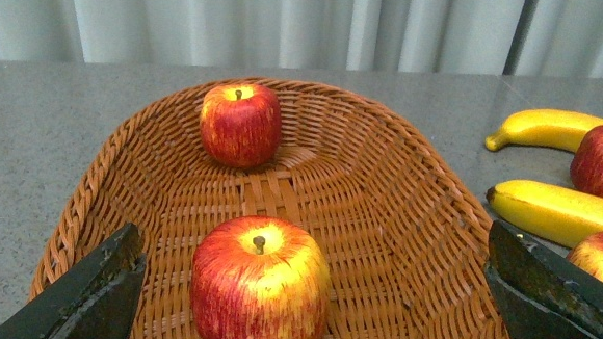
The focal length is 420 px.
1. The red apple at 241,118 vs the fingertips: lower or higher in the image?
Higher.
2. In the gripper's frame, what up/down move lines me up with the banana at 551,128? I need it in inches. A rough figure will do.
5 inches down.
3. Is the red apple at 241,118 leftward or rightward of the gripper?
Left.
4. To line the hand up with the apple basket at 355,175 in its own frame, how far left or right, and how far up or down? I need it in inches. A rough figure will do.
3 inches to the right; 5 inches down.
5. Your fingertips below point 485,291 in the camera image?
No.
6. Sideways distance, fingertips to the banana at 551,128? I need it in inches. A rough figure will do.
11 inches to the right.
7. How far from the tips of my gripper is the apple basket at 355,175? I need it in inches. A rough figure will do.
10 inches.
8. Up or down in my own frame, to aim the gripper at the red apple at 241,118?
Down.
